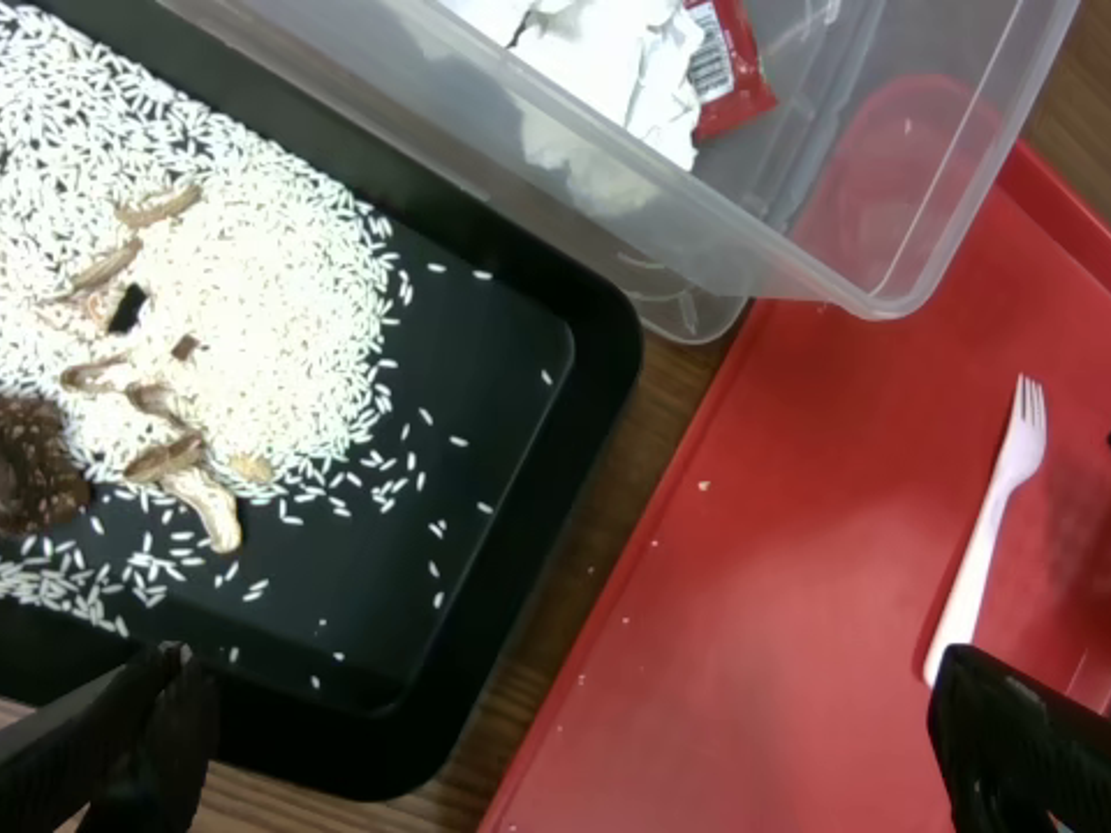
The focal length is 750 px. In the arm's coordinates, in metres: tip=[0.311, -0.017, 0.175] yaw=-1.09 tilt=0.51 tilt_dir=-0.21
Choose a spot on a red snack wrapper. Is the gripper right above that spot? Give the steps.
Red snack wrapper: at (734, 91)
Going straight down, the gripper lands at: (397, 478)
Error right in the picture: about 0.125 m
Error up in the picture: about 0.147 m
Picture right, in the arm's axes = (cos(yaw), sin(yaw)) = (cos(-1.09), sin(-1.09)) = (0.462, -0.887)
Picture up, in the arm's axes = (-sin(yaw), cos(yaw)) = (0.887, 0.462)
Move = error right * picture right + error up * picture up = 0.125 * (0.462, -0.887) + 0.147 * (0.887, 0.462) = (0.188, -0.043) m
Target = tip + move = (0.311, -0.017) + (0.188, -0.043) = (0.499, -0.060) m
Distance to move = sqrt(0.188^2 + (-0.043)^2) = 0.193 m
Lined up (within 0.02 m)? 0.193 >= 0.02, so no
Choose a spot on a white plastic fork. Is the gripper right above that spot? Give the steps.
White plastic fork: at (1021, 452)
Going straight down, the gripper lands at: (397, 478)
Error right in the picture: about 0.301 m
Error up in the picture: about 0.001 m
Picture right, in the arm's axes = (cos(yaw), sin(yaw)) = (cos(-1.09), sin(-1.09)) = (0.462, -0.887)
Picture up, in the arm's axes = (-sin(yaw), cos(yaw)) = (0.887, 0.462)
Move = error right * picture right + error up * picture up = 0.301 * (0.462, -0.887) + 0.001 * (0.887, 0.462) = (0.140, -0.267) m
Target = tip + move = (0.311, -0.017) + (0.140, -0.267) = (0.451, -0.284) m
Distance to move = sqrt(0.140^2 + (-0.267)^2) = 0.301 m
Lined up (within 0.02 m)? 0.301 >= 0.02, so no
